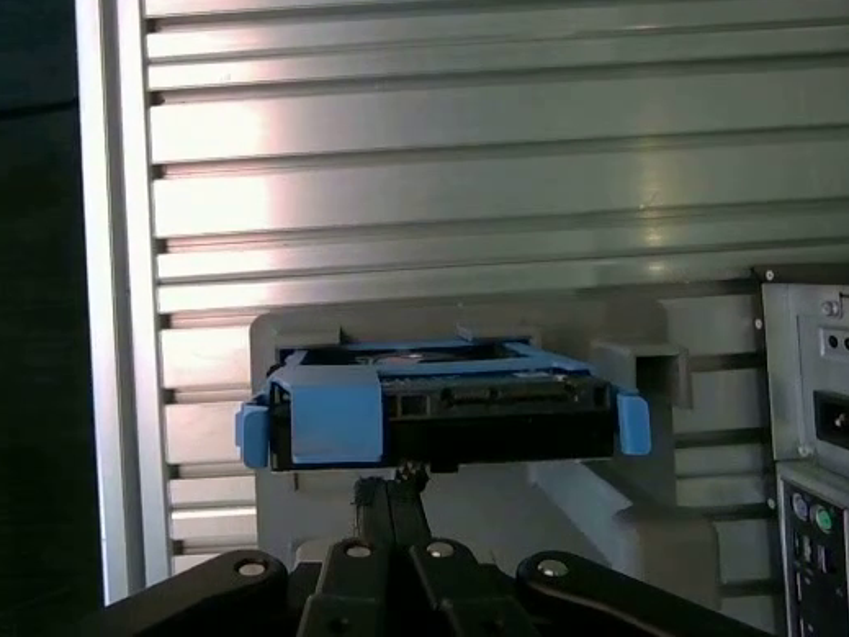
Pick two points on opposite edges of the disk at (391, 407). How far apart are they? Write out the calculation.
Physical size ≈ 11.2 cm
Opposite edges: (240, 412), (644, 400)
Size in the image = √((644 − 240)² + (412 − 400)²) = 404 px
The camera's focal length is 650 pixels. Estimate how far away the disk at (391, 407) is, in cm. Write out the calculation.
Depth = focal length × physical size / size in the image = 650 × 11.2 / 404 = 18.0 cm
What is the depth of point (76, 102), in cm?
118.0
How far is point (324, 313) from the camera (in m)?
0.34
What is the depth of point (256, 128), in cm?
34.6
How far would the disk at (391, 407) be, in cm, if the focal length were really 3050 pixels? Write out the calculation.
Depth = focal length × physical size / size in the image = 3050 × 11.2 / 404 = 84.6 cm
